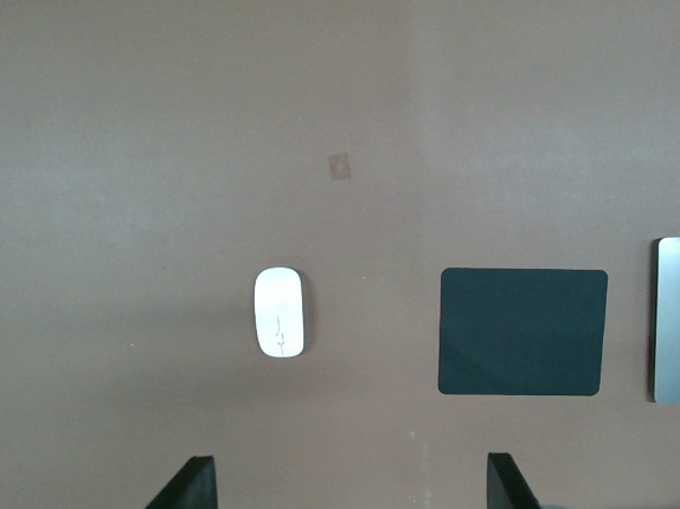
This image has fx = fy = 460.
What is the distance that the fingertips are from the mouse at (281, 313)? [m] 0.41 m
